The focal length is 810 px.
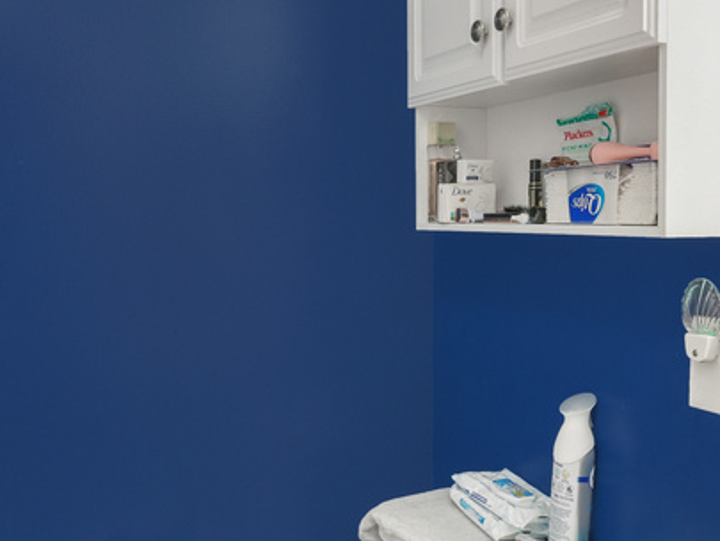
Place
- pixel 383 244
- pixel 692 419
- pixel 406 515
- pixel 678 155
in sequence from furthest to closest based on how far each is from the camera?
pixel 383 244 → pixel 406 515 → pixel 692 419 → pixel 678 155

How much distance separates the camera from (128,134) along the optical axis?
70.5 inches

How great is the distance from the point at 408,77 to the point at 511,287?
525mm

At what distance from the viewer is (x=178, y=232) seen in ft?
6.06

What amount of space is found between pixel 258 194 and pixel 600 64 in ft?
2.95

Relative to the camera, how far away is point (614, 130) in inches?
54.8

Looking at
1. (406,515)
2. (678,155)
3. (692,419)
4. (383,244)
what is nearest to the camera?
(678,155)

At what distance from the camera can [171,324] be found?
1858 mm

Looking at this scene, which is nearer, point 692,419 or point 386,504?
point 692,419

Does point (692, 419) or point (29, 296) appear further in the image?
point (29, 296)

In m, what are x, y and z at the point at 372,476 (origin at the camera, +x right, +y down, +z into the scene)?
(0.02, 0.51, 2.07)

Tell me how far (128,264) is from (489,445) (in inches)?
36.2

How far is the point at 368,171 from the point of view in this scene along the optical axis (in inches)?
79.3

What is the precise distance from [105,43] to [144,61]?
93mm

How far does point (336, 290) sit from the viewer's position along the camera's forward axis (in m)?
2.00

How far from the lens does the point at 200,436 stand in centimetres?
190

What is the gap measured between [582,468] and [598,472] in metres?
0.05

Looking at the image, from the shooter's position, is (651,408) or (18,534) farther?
(18,534)

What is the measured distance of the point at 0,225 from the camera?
1710 millimetres

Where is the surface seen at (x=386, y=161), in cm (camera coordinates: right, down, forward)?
(6, -28, 203)

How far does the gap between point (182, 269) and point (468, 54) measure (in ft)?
2.65

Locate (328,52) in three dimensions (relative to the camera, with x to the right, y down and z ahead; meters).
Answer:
(-0.08, -0.53, 1.94)

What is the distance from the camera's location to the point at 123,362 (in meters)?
1.83
